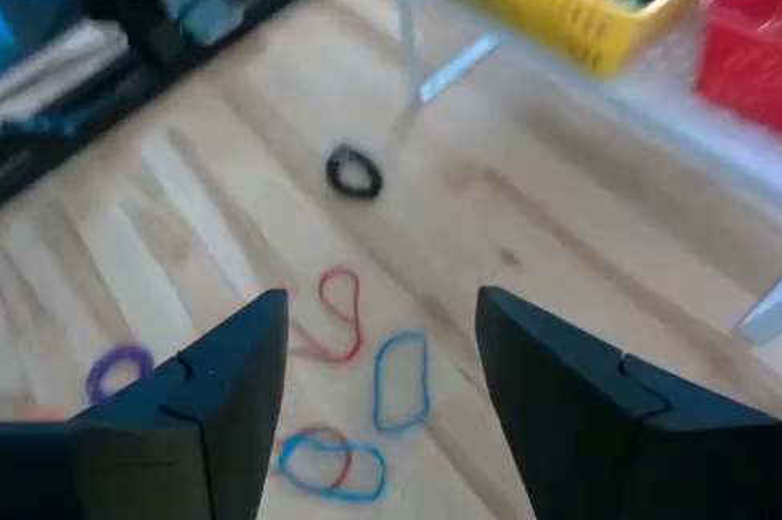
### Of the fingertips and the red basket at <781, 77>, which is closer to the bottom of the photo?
The fingertips

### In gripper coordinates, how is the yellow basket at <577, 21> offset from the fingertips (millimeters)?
Right 101mm / up 61mm / forward 173mm

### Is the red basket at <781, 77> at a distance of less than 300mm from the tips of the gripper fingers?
Yes

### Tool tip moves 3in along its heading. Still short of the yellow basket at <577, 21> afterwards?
Yes

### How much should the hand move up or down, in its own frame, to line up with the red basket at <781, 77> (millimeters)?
Up 39mm

